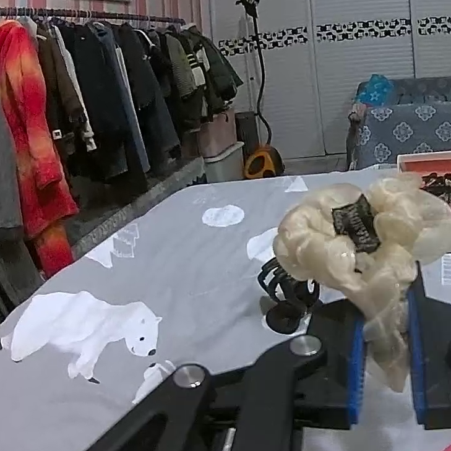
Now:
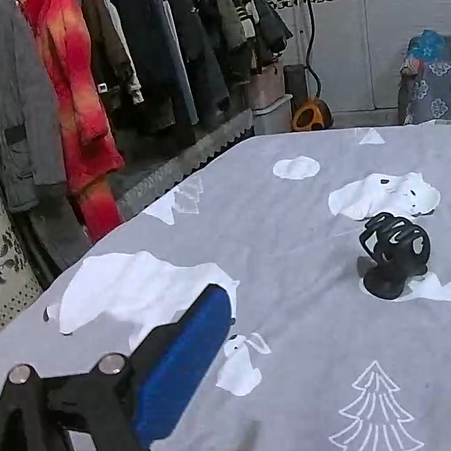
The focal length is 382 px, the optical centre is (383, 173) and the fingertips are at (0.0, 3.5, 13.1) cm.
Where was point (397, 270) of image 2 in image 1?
[291, 308]
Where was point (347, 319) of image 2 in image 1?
[247, 351]
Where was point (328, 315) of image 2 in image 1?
[231, 347]
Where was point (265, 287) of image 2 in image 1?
[183, 323]
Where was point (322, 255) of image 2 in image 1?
[233, 295]
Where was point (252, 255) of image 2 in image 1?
[174, 295]
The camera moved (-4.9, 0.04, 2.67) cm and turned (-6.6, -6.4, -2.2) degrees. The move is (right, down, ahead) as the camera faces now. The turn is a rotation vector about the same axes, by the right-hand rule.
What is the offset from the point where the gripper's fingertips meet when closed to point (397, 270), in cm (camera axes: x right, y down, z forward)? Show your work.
In image 1: (291, 308)
Lens distortion: too large to triangulate
Depth ≈ 24.8 cm
Right of the camera ≈ 0.9 cm
Down from the camera ≈ 6.5 cm
From the fingertips = (right, down, depth) - fingertips = (0.9, 6.5, 24.8) - (0.0, 3.5, 13.1) = (0.9, 3.0, 11.7) cm
If I closed now, would that point be between the fingertips? no
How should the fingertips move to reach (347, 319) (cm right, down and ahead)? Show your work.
In image 1: (247, 351)
Lens distortion: too large to triangulate
Depth ≈ 22.7 cm
Right of the camera ≈ -2.2 cm
Down from the camera ≈ 9.2 cm
From the fingertips = (right, down, depth) - fingertips = (-2.2, 9.2, 22.7) - (0.0, 3.5, 13.1) = (-2.2, 5.7, 9.6) cm
If I closed now, would that point be between the fingertips? no
